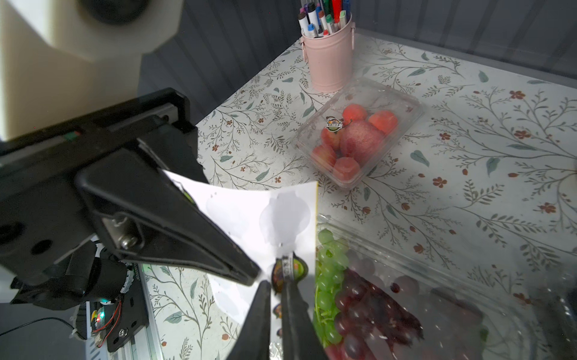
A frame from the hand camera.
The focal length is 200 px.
approach-axis distance from fingertips to the sticker seen at 333,123	24.9 centimetres
approach-axis distance from fingertips to the pink pen cup	38.4 centimetres
the pink pen cup lateral position vs fingertips	right by 8.9 centimetres
the sticker seen at 333,123 lateral position vs fingertips	right by 8.0 centimetres
